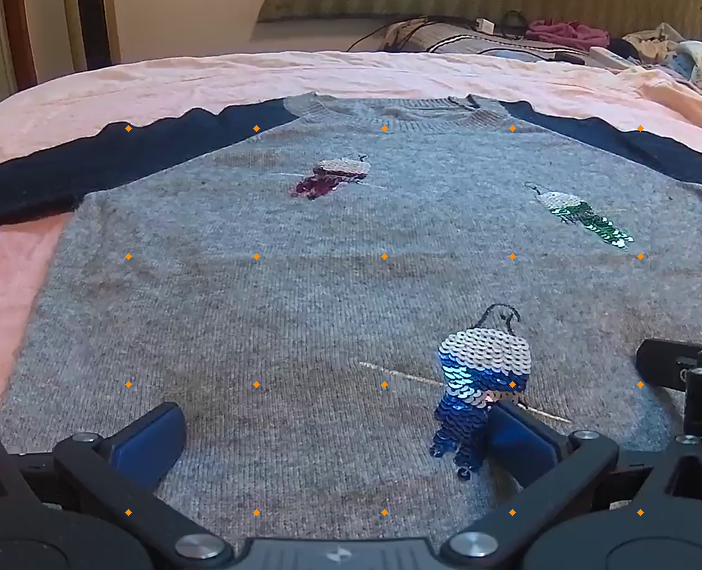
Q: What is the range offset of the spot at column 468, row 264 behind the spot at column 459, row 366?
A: 48 mm
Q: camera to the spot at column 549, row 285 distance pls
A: 188 mm
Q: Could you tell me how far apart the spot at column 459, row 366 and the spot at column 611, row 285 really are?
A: 92 mm
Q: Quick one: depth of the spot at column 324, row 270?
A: 195 mm
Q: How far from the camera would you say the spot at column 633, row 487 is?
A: 78 mm
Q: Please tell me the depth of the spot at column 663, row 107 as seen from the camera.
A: 519 mm
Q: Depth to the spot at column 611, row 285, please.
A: 188 mm
